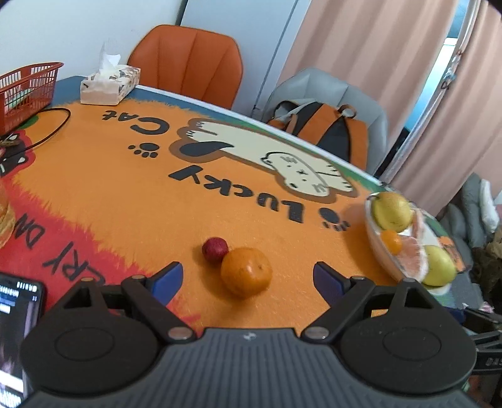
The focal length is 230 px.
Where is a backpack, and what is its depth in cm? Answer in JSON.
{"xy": [326, 132], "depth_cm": 69.8}
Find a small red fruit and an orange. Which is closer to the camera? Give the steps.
Small red fruit: pixel (214, 249), depth ≈ 19.6 cm
Orange: pixel (246, 271), depth ≈ 17.4 cm
Depths: 17.4 < 19.6
Closer: orange
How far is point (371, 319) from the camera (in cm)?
6.1
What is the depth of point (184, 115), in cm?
40.7
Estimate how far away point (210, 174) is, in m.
0.304
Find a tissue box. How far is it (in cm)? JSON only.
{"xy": [110, 85], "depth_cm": 33.1}
